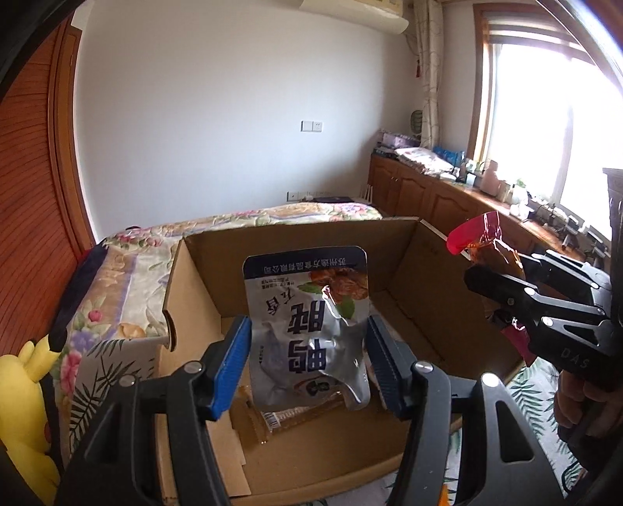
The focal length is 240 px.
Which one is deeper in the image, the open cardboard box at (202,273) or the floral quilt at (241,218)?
The floral quilt.
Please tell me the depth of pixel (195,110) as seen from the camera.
51.7 inches.
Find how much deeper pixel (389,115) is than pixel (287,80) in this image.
15.2 inches.
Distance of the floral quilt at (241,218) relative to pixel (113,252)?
24.4 inches.
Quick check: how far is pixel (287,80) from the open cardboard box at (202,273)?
69.5 inches.
